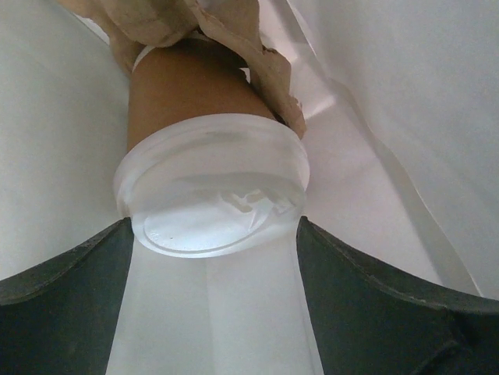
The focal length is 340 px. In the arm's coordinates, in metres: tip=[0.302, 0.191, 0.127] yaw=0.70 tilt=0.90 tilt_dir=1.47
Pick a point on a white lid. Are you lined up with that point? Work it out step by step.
White lid: at (210, 181)
Going straight down, the gripper lands at: (213, 225)
Offset right in the picture ≈ -0.011 m
Offset up in the picture ≈ 0.025 m
Picture right, in the arm's axes = (cos(yaw), sin(yaw)) = (cos(0.70), sin(0.70)) = (0.765, 0.644)
Picture up, in the arm's axes = (-sin(yaw), cos(yaw)) = (-0.644, 0.765)
Move = offset right * picture right + offset up * picture up = -0.011 * (0.765, 0.644) + 0.025 * (-0.644, 0.765) = (-0.025, 0.012) m
New position = tip + move = (0.302, 0.191) + (-0.025, 0.012) = (0.277, 0.203) m
Length of the move = sqrt((-0.025)^2 + 0.012^2) = 0.028 m
Lined up (within 0.02 m)? 0.028 >= 0.02, so no
